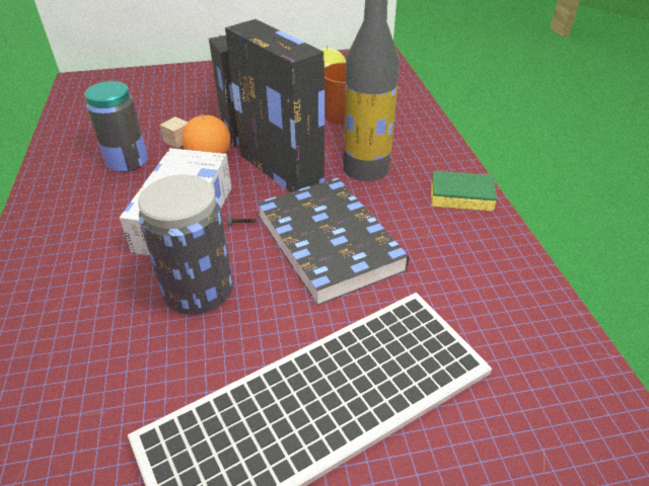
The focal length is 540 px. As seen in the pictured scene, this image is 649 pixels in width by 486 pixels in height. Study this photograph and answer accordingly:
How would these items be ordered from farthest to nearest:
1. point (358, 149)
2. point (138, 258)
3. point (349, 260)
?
point (358, 149) > point (138, 258) > point (349, 260)

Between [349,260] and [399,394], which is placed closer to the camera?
[399,394]

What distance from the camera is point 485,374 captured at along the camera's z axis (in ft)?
1.89

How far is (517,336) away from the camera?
24.59 inches

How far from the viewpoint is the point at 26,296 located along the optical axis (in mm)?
673

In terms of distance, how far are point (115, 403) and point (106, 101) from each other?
450mm

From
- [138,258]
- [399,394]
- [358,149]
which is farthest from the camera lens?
[358,149]

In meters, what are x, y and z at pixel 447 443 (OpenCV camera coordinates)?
(0.121, 0.198, 0.528)

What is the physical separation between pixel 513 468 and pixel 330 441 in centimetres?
17.6

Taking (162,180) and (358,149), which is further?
(358,149)

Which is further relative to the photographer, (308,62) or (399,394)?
(308,62)

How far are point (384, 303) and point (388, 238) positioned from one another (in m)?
0.09

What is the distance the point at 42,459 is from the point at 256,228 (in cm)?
38.3

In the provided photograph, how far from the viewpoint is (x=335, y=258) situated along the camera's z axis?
68.2 centimetres

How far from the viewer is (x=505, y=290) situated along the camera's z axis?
2.227ft

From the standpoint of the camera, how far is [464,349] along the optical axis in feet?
1.94

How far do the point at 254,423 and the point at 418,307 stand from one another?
235mm

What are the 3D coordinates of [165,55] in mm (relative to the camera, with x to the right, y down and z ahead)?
(-362, -429, 1221)

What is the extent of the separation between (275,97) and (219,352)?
355 mm

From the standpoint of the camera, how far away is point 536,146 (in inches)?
89.78

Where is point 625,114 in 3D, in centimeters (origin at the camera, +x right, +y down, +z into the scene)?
(139.2, -59.4, 247.7)

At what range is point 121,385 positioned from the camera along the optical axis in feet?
1.90

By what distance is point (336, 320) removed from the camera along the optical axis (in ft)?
2.11
